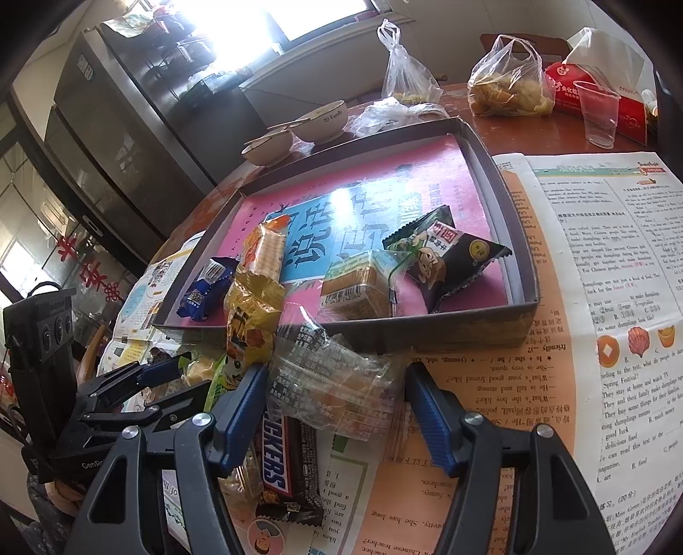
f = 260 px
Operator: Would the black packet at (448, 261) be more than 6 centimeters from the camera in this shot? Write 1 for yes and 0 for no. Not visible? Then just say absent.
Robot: 1
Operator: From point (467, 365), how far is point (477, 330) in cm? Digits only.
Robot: 2.6
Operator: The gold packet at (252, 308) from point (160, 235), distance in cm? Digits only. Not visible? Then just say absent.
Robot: 134.5
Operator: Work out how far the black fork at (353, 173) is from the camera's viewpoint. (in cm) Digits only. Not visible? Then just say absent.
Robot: absent
